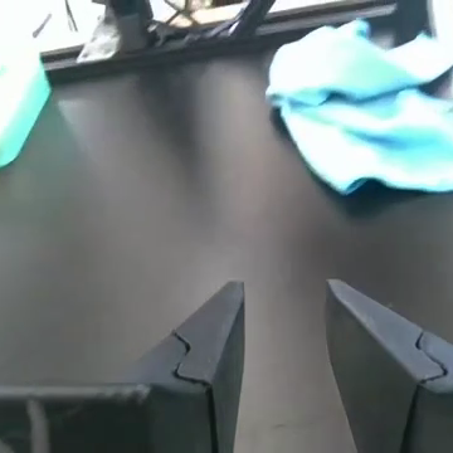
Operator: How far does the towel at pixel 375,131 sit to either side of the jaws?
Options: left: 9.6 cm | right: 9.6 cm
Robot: right: 9.6 cm
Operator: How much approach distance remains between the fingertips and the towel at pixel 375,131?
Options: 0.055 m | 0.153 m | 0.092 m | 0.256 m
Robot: 0.256 m
